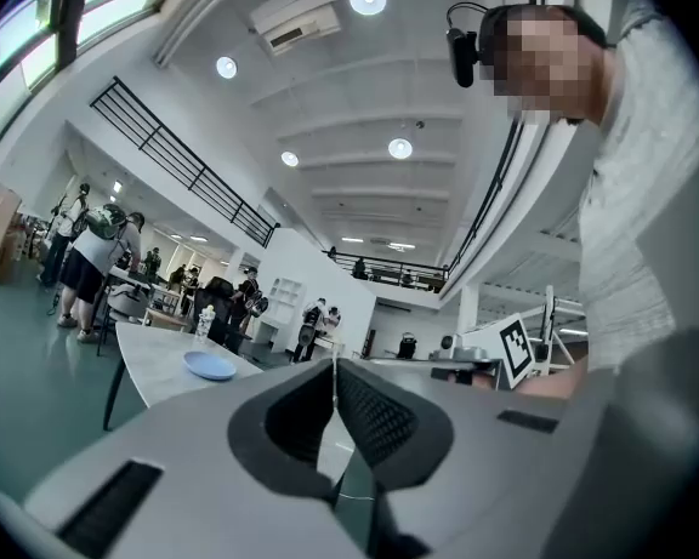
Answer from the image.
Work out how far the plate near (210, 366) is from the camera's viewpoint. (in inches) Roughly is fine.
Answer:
approx. 27 in
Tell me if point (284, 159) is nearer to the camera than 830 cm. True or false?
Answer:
true
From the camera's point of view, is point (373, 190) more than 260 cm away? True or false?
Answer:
true
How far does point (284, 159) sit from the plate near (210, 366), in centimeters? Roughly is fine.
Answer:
approx. 556 cm
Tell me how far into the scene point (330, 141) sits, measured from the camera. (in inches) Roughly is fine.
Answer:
approx. 190 in
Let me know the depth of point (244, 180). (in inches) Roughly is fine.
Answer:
approx. 177 in
